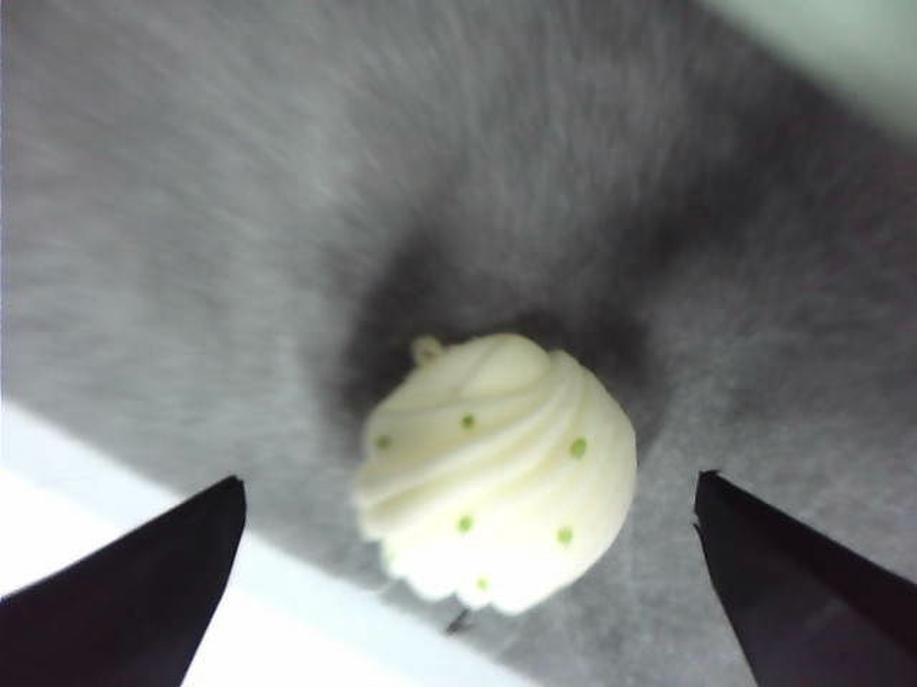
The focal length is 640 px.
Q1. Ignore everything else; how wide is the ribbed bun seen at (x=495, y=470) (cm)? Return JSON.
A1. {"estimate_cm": 5.6}

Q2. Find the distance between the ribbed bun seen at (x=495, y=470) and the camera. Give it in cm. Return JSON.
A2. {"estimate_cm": 12.0}

